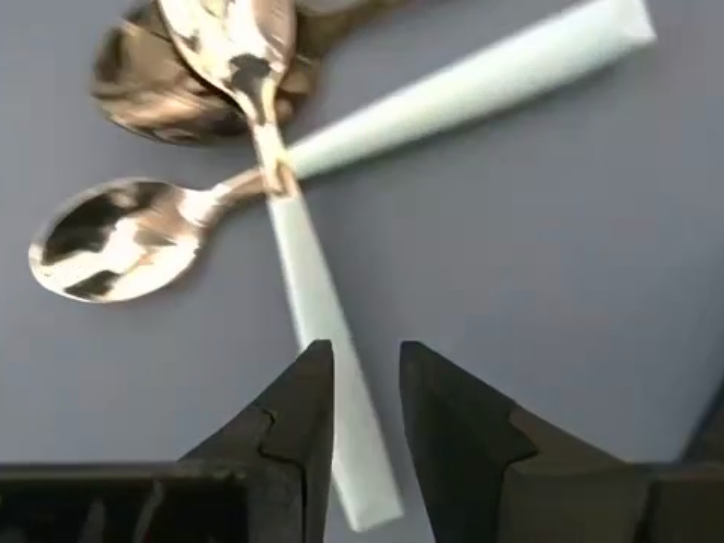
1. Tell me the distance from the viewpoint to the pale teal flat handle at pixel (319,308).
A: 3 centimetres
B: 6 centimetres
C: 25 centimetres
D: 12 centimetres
D
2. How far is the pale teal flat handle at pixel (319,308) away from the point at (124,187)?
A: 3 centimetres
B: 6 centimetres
B
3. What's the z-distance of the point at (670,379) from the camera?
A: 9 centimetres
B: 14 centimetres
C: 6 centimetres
B
